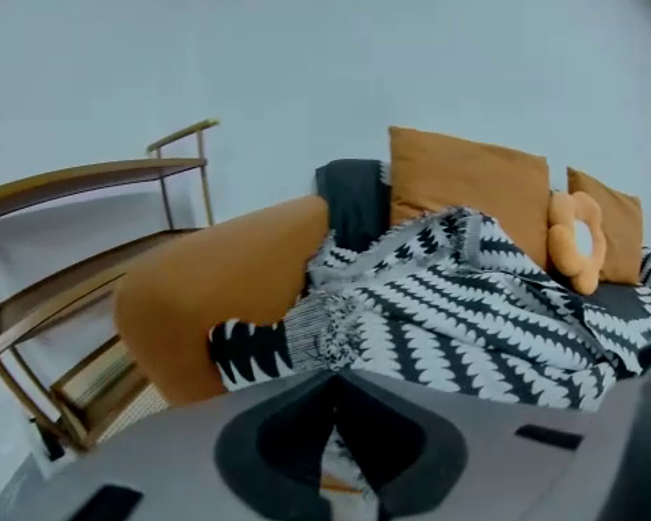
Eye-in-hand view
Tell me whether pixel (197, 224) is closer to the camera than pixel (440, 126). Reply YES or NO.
NO
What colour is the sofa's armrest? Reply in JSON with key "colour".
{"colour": "orange-brown"}
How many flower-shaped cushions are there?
Just one
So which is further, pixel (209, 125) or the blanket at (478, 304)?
pixel (209, 125)
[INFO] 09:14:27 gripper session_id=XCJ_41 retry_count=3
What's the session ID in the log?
The session ID is XCJ_41.
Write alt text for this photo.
A patterned throw is draped over a sofa with cushions, beside a wooden shelf unit against a plain wall.
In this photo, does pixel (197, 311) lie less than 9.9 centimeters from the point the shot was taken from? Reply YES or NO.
NO
